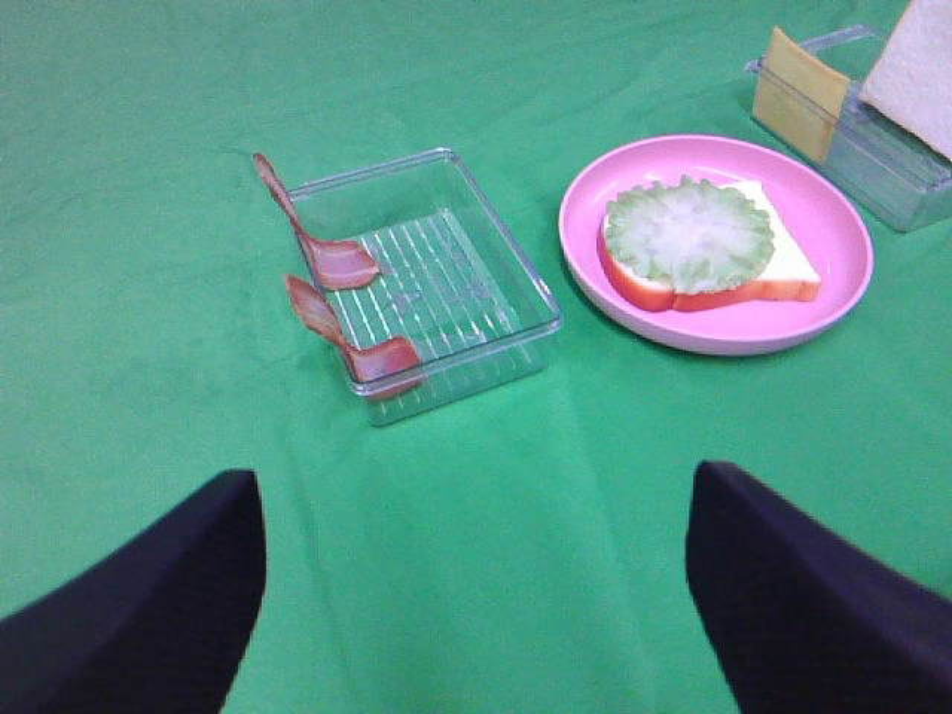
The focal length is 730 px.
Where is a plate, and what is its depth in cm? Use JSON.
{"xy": [827, 229], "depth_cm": 53.1}
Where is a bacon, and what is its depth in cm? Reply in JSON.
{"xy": [342, 264], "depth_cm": 53.5}
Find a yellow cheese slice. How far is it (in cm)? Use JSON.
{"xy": [801, 115], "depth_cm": 59.9}
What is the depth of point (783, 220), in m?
0.546
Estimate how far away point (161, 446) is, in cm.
44.2
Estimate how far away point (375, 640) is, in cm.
36.6
